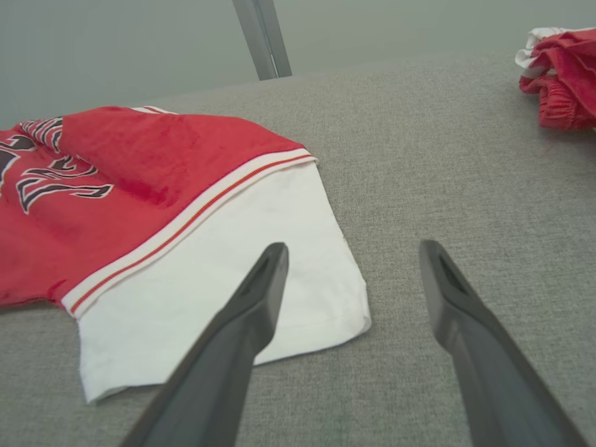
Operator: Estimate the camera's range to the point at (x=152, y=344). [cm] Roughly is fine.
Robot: Its depth is about 16 cm.
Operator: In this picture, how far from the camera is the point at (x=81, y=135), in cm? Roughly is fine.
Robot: The camera is 26 cm from the point at (x=81, y=135).
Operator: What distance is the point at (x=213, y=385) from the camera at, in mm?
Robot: Depth: 66 mm.
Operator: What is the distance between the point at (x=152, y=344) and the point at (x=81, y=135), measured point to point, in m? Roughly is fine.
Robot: Close to 0.17 m.
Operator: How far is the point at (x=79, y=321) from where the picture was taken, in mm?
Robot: Maybe 178 mm.
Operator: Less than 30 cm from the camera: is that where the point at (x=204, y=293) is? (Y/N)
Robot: Y
